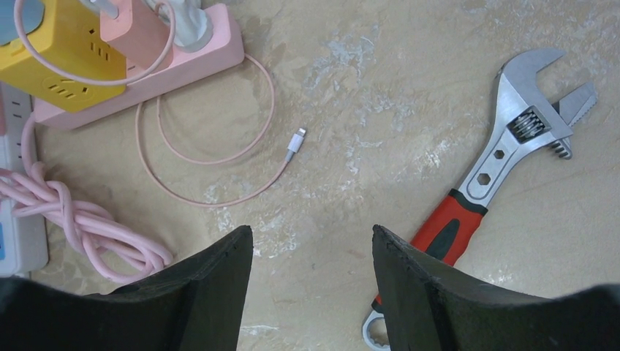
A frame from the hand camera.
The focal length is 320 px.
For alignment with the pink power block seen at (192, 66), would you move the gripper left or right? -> Left.
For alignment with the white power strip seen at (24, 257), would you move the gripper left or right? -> Left.
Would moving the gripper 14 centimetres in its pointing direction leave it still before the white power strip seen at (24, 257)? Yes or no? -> No.
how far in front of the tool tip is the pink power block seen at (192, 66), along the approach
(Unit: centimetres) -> 16 centimetres.
